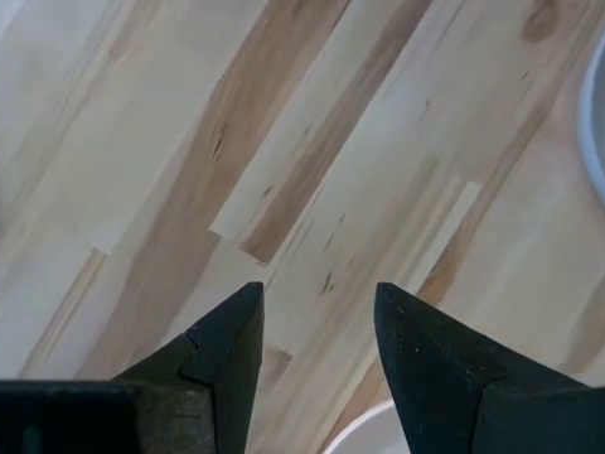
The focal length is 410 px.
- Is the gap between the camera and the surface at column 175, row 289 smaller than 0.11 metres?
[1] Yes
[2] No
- [2]
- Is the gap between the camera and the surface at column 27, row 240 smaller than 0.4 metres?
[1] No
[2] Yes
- [2]
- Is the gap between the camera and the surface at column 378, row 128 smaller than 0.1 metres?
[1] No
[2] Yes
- [1]
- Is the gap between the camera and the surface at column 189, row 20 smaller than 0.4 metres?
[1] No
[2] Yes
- [2]
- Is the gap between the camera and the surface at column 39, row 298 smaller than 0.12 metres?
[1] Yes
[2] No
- [2]
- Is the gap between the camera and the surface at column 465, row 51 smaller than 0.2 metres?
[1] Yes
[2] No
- [2]
